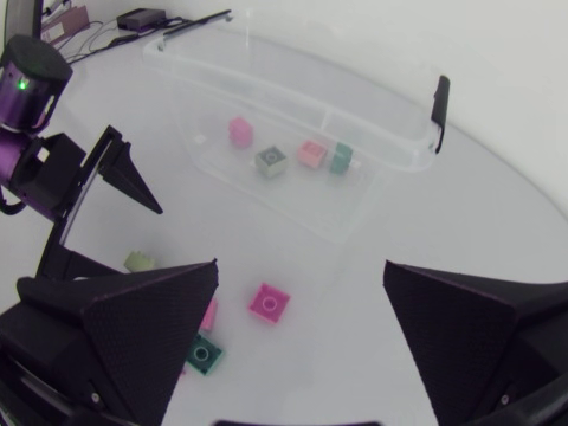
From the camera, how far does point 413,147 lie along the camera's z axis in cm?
14.4

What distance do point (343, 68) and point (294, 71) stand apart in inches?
2.88

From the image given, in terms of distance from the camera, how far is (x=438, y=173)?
1.255 feet

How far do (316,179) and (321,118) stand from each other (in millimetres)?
80

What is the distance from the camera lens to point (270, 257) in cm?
29.3

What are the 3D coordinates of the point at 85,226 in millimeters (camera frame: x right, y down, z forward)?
(-269, 22, 292)

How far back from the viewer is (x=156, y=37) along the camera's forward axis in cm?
65.5

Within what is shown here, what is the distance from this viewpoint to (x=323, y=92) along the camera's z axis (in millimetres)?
332

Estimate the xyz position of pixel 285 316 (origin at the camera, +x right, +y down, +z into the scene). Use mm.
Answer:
(1, 104, 257)

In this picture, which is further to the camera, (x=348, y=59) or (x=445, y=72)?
(x=445, y=72)

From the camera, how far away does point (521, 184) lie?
1.299 ft

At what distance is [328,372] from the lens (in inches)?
8.92

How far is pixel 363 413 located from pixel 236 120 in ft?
0.99

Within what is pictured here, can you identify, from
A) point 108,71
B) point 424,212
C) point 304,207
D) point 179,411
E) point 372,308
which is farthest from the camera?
point 108,71

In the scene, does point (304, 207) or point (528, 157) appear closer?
point (304, 207)

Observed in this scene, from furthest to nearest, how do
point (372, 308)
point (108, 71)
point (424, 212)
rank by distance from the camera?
point (108, 71), point (424, 212), point (372, 308)

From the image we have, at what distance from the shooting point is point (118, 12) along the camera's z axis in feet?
3.05

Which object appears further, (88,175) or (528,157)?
(528,157)

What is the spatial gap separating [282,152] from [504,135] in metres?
0.50

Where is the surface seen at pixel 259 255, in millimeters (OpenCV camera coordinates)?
(-27, 46, 293)

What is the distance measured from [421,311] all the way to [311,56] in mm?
329

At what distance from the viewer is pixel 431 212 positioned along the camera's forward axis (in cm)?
33.8

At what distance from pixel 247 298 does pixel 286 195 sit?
11.7 centimetres
